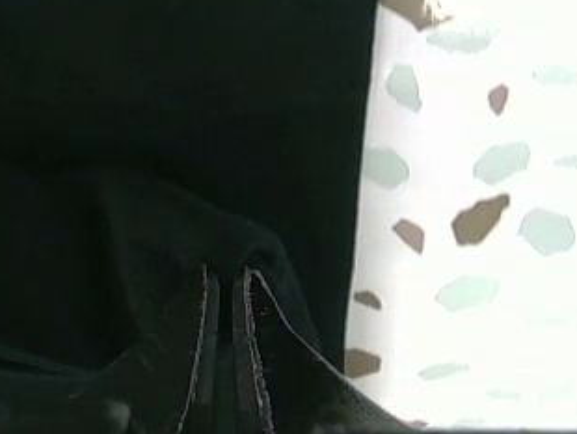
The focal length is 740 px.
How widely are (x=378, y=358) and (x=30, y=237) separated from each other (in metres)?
0.125

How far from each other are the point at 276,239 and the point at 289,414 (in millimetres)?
130

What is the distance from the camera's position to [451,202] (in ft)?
0.696

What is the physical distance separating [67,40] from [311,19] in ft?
0.199

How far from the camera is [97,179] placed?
194 millimetres

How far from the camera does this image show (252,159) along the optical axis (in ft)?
0.649

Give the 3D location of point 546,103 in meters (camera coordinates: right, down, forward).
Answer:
(0.066, -0.029, 0.193)

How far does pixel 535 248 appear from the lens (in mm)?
220

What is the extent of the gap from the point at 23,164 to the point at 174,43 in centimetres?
5.6

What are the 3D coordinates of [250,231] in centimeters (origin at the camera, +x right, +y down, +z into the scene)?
(-1.1, 0.4, 19.9)

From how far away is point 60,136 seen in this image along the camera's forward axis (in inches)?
7.56

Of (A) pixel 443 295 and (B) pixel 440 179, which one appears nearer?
(B) pixel 440 179

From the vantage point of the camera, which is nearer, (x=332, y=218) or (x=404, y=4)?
(x=404, y=4)

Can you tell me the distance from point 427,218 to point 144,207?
8.2 cm

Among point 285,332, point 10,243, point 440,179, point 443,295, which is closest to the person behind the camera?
point 285,332

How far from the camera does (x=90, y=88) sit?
18.4cm

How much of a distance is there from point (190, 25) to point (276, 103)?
0.097ft

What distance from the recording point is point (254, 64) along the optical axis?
181 millimetres

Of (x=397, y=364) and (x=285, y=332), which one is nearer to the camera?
(x=285, y=332)

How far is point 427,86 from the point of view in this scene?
0.191 meters

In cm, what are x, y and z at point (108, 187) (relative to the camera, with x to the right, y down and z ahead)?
(-4.8, -0.8, 19.2)

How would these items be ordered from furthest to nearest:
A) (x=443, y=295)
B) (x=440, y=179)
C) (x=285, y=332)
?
(x=443, y=295) → (x=440, y=179) → (x=285, y=332)

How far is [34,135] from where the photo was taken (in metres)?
0.192
